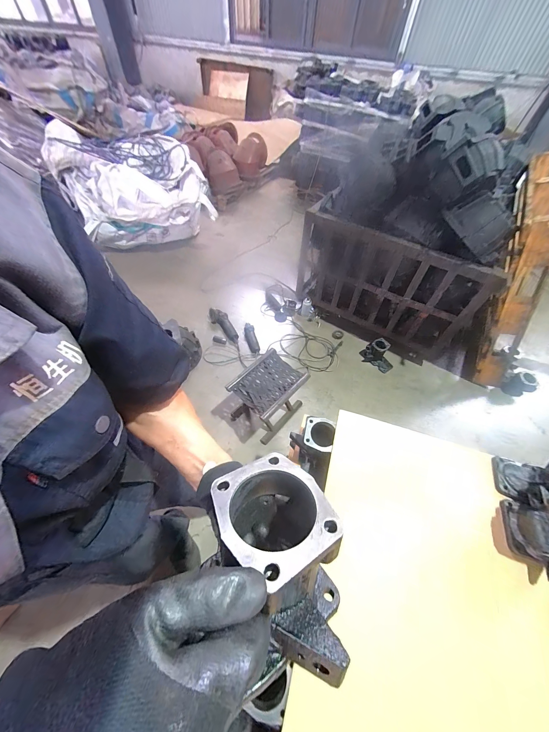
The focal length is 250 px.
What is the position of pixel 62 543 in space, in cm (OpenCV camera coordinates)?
(-27.4, 22.9, 32.1)

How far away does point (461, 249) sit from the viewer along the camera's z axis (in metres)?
1.099

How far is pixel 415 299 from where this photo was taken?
52.81 inches

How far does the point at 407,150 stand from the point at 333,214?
1.399 ft

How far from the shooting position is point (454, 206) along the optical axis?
106.0cm

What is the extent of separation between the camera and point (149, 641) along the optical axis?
0.125 meters

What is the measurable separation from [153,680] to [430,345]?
69.35 inches

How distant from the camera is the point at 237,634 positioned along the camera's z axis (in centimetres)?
14.5

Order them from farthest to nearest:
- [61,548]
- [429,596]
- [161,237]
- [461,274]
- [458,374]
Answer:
[161,237] → [458,374] → [461,274] → [429,596] → [61,548]

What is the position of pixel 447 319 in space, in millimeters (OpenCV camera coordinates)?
(933, -251, 1344)

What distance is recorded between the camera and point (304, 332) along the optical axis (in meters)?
1.715

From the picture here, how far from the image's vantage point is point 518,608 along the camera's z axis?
523 millimetres

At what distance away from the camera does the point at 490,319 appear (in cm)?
127.6

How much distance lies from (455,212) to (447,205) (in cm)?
4.6

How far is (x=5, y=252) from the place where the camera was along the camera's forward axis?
0.472ft

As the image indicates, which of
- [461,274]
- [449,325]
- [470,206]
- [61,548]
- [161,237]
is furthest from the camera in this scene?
[161,237]

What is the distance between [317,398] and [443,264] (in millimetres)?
910

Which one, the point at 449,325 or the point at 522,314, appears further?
the point at 449,325

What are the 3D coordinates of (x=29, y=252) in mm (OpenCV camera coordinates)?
(-154, -71, 156)

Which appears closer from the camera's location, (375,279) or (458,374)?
(375,279)

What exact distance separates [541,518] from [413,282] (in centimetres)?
110.5

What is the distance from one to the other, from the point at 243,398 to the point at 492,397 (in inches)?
58.07

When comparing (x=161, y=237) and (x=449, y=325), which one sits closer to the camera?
(x=449, y=325)
